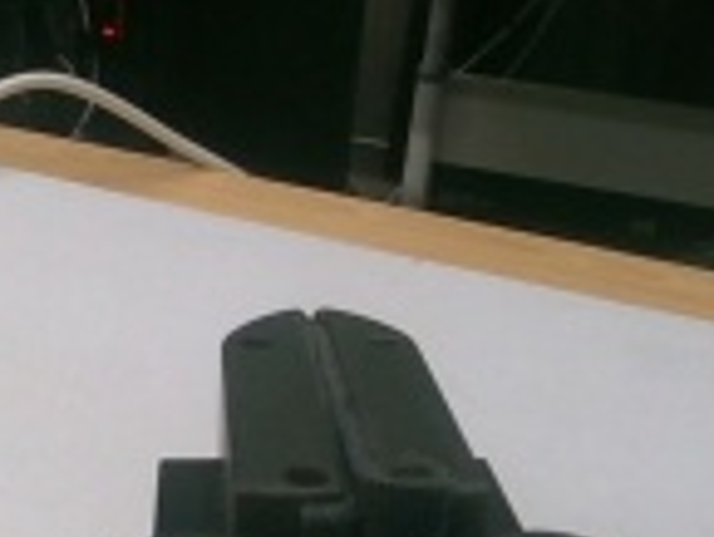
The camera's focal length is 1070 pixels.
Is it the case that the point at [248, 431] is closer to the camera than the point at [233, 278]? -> yes
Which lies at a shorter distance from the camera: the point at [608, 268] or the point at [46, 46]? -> the point at [608, 268]
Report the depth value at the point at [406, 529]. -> 7.6 cm
